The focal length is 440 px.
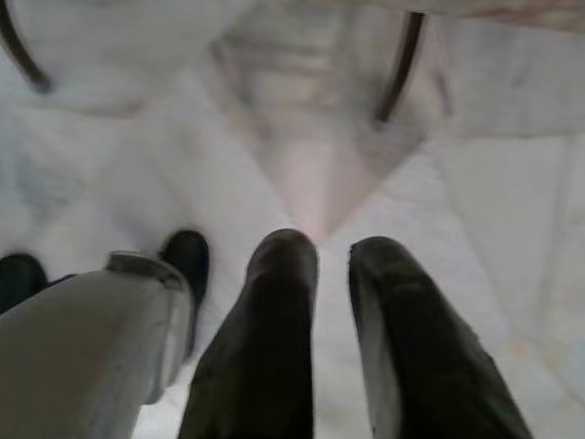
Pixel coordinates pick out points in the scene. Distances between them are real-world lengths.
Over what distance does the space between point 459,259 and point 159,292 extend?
496 mm

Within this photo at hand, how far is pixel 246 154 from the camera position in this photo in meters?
0.603

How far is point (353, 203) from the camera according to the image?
2.044 feet

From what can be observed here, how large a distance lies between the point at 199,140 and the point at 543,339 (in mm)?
655

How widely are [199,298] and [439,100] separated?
0.445 meters

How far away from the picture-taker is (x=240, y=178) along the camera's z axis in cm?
60.5

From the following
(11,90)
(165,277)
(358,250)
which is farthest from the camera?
(11,90)

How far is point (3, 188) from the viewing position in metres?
0.583

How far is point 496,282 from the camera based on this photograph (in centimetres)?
66.9

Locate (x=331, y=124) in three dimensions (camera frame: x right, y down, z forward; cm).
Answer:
(5.5, -13.6, 61.0)

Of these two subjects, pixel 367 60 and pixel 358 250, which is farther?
pixel 367 60

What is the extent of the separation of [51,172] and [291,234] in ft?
1.918

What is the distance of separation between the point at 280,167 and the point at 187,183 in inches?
5.13

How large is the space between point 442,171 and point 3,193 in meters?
0.613

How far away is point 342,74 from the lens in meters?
0.604

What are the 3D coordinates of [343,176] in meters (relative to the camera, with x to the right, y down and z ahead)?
(0.073, -0.062, 0.619)

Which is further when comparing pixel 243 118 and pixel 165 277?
pixel 243 118

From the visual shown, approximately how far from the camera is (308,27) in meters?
0.594

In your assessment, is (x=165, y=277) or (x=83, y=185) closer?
(x=165, y=277)

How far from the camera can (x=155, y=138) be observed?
59.0 centimetres

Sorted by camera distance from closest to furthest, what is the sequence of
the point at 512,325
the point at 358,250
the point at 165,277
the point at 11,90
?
the point at 358,250 → the point at 165,277 → the point at 11,90 → the point at 512,325

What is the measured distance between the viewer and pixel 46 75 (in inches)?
22.54

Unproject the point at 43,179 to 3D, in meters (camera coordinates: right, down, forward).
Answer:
(-0.335, -0.054, 0.584)
